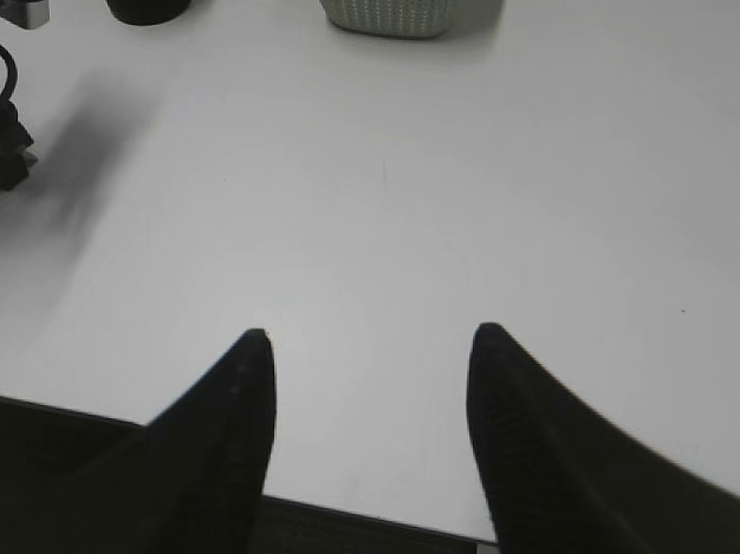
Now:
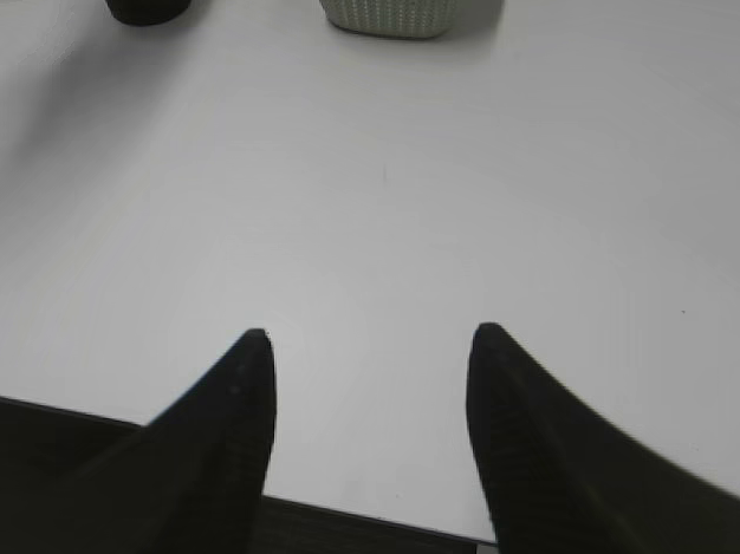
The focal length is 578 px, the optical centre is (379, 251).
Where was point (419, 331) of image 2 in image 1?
[419, 331]
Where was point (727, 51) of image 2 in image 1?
[727, 51]
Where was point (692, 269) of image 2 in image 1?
[691, 270]
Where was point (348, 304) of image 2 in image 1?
[348, 304]
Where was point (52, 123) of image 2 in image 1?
[52, 123]
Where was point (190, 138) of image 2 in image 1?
[191, 138]
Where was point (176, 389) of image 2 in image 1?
[177, 389]
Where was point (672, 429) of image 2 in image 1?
[671, 429]
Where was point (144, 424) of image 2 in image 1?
[145, 424]
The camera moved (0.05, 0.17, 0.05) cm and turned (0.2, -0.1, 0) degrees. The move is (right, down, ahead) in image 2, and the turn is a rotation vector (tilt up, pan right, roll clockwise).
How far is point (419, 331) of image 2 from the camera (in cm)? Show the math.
Match in image 1: (419, 331)
Lens distortion: small
Without the rotation = (419, 331) rotated by (-0.2, 0.1, 0) degrees = (420, 333)
Parallax in y = 333 − 331 = 2 px, too small to triangulate
Estimated depth ≈ 36.6 cm
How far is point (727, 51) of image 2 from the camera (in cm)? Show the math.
Match in image 1: (727, 51)
Lens distortion: small
Without the rotation = (727, 51) rotated by (-0.2, 0.1, 0) degrees = (728, 53)
Parallax in y = 53 − 51 = 2 px, too small to triangulate
Estimated depth ≈ 50.2 cm
